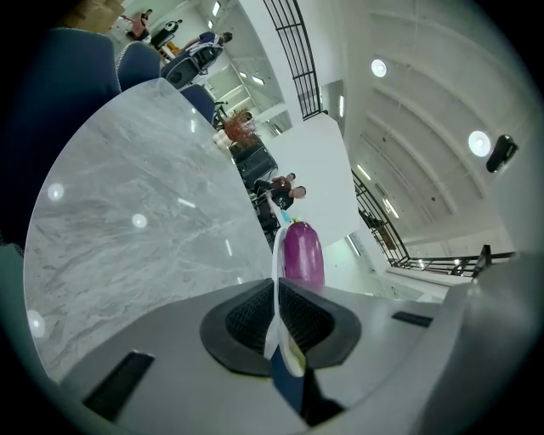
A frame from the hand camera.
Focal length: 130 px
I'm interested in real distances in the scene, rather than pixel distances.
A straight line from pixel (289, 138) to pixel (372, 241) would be 4.49 m long.
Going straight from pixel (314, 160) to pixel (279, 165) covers 1.03 m.
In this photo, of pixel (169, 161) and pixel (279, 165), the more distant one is pixel (279, 165).
